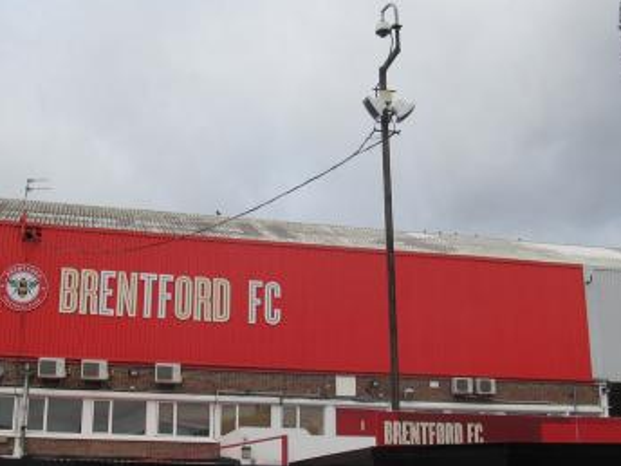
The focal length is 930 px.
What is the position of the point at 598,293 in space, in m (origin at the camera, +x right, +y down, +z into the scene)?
(9.52, 2.01, 31.16)

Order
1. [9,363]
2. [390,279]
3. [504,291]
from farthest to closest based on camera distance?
[504,291] > [9,363] > [390,279]

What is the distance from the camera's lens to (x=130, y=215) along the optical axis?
3402 centimetres

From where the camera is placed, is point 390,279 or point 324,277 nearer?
point 390,279

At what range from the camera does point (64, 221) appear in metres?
30.4

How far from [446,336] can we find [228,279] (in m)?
7.04

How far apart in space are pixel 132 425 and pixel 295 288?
6.25 metres

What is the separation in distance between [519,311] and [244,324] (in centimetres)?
904

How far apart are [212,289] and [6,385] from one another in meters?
6.35

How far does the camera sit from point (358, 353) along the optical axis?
91.9ft

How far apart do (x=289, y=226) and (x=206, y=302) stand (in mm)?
9334

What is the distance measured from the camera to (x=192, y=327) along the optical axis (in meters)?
26.8

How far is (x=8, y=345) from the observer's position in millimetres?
25148

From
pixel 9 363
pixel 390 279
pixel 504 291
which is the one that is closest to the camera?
pixel 390 279

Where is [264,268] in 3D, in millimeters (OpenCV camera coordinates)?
(-1379, 1059, 27887)

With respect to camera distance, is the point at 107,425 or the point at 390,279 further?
the point at 107,425

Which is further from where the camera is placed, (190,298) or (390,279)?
(190,298)

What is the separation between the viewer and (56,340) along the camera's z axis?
25584mm

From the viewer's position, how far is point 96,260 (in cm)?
2660

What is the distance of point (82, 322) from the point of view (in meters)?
26.0

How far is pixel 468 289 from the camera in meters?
29.5

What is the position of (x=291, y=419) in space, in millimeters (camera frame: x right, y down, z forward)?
(-550, 5433, 26930)

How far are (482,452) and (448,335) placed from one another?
62.8 ft
